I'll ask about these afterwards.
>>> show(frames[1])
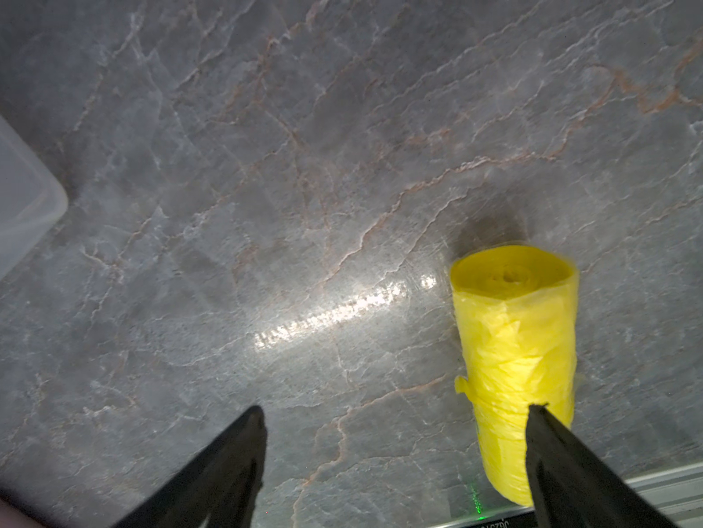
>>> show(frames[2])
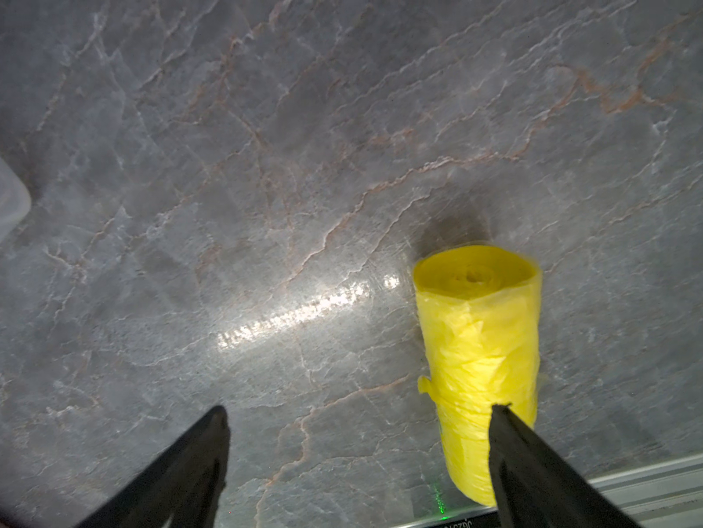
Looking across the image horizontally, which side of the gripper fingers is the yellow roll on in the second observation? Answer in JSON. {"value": "right"}
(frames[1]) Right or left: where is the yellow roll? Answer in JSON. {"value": "right"}
